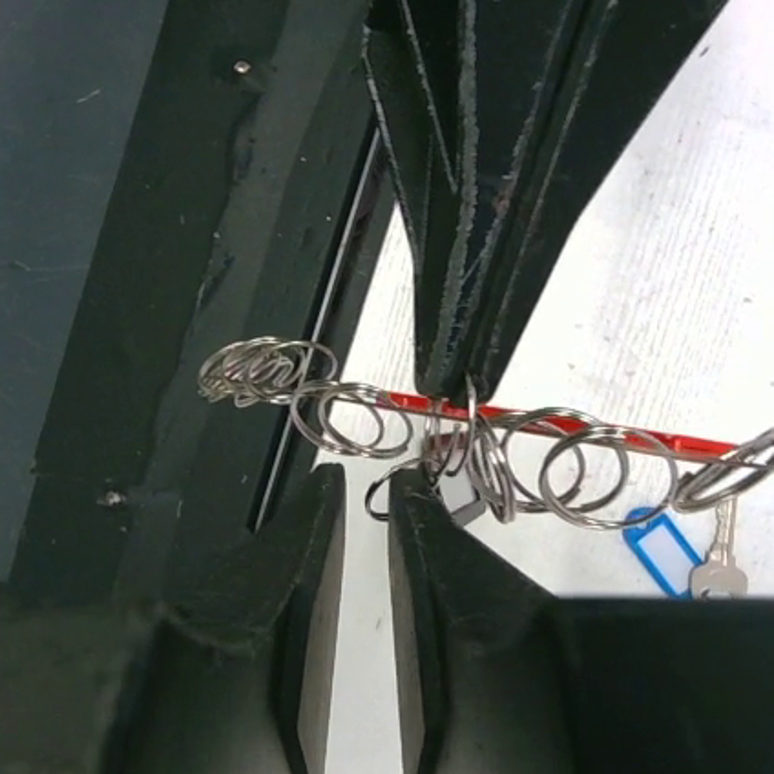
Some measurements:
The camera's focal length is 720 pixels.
Question: Sideways, where's the blue-tagged key @ (x=658, y=554) compared to the fingertips, in m? Count left as positive.
Answer: -0.131

Question: Distance the end effector must still advance to draw even with the blue-tagged key @ (x=658, y=554), in m?
Answer: 0.075

